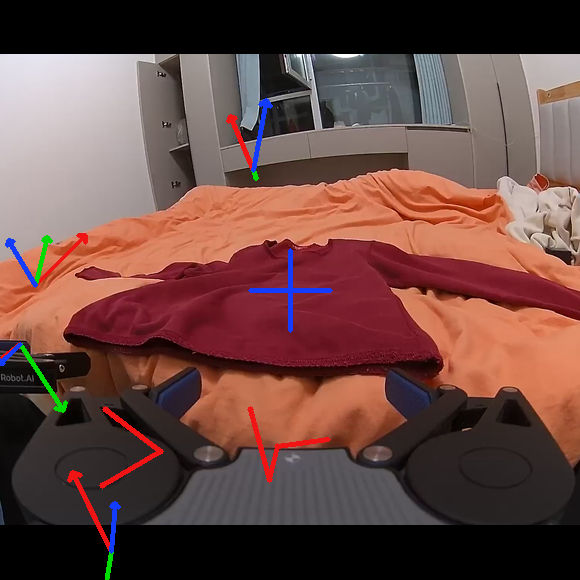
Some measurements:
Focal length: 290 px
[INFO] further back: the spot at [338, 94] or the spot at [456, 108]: the spot at [338, 94]
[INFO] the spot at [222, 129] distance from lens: 2.1 meters
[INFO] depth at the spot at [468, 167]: 1.6 meters
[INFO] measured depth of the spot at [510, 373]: 0.2 meters
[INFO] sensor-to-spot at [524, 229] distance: 0.6 meters
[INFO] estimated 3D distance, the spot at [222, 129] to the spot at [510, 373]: 2.5 meters
